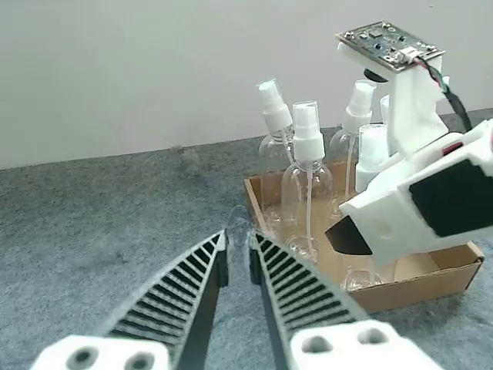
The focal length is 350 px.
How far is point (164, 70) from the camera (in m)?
0.436
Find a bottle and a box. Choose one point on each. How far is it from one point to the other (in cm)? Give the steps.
Bottle: at (306, 184), depth ~ 27.2 cm
Box: at (444, 273), depth ~ 25.7 cm
Difference in the image plane ~ 11.8 cm
Depth difference = 27.2 - 25.7 = 1.5 cm
Total distance = sqrt(difference in the image plane**2 + depth difference**2) = sqrt(11.8**2 + 1.5**2) = 11.9 cm
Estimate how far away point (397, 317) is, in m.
0.268
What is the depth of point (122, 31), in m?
0.402
